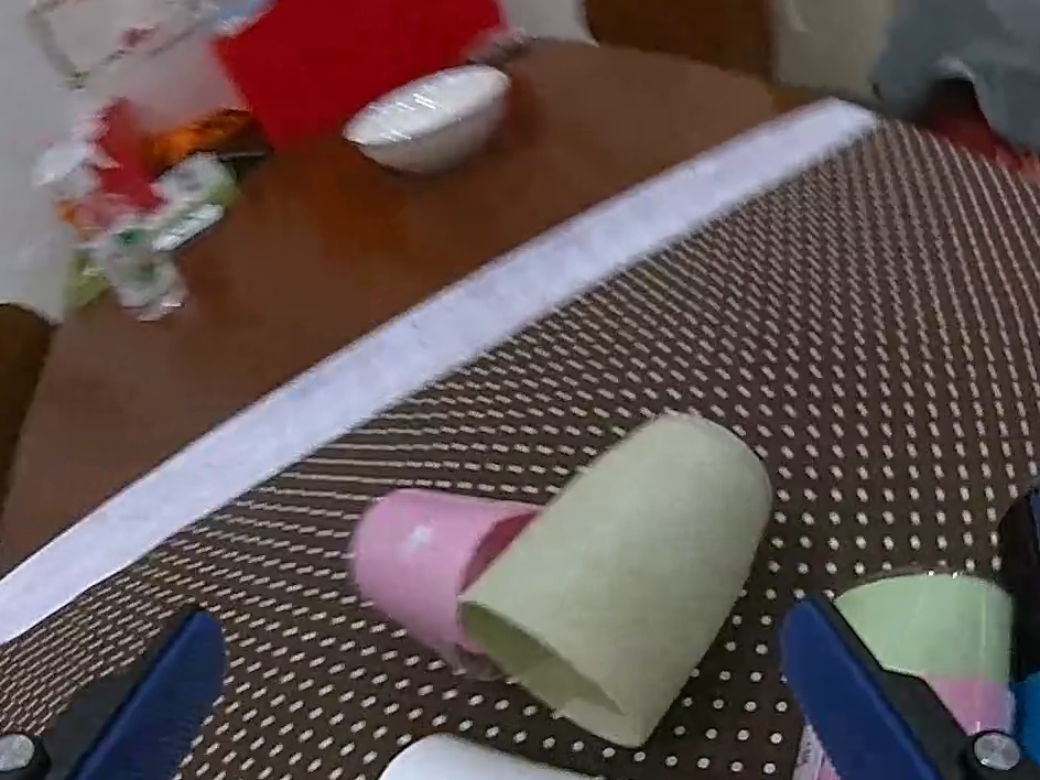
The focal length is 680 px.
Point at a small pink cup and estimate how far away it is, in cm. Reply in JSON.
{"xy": [424, 544], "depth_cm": 25.1}
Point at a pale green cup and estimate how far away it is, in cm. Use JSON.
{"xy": [614, 594], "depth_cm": 19.8}
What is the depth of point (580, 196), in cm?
51.2
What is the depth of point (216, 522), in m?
0.39
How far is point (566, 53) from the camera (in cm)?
81.2
